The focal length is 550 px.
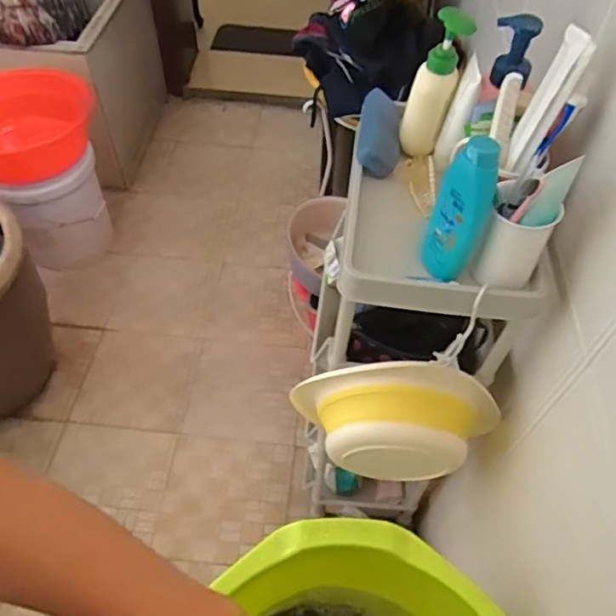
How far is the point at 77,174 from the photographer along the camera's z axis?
5.656 feet

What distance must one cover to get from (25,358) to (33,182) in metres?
0.600

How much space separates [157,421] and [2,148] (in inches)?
36.38

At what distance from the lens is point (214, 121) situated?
2299mm

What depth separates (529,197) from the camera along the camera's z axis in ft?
1.628

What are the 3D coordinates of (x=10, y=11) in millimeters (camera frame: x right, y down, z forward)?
(-818, -816, 1506)

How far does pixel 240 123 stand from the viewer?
2279 mm

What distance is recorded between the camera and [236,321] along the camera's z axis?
1.867m

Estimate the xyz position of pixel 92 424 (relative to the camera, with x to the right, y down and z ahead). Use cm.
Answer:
(-64.7, 35.1, 164.2)

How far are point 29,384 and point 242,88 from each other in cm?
141.2

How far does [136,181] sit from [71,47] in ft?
2.269

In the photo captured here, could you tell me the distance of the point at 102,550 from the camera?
1.229 ft

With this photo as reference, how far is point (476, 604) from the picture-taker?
0.585 metres

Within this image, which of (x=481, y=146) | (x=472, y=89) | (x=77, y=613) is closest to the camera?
(x=77, y=613)

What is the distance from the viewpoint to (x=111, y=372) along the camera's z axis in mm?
1775

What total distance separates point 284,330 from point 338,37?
3.190 feet

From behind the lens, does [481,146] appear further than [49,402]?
No

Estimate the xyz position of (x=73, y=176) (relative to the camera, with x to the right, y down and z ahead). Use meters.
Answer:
(-0.742, -0.416, 1.732)

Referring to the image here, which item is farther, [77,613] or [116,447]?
[116,447]

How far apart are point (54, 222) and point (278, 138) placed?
907 mm

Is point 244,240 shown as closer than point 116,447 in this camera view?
No

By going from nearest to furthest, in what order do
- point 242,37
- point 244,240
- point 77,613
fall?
point 77,613
point 244,240
point 242,37

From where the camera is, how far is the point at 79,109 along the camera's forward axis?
1594 millimetres
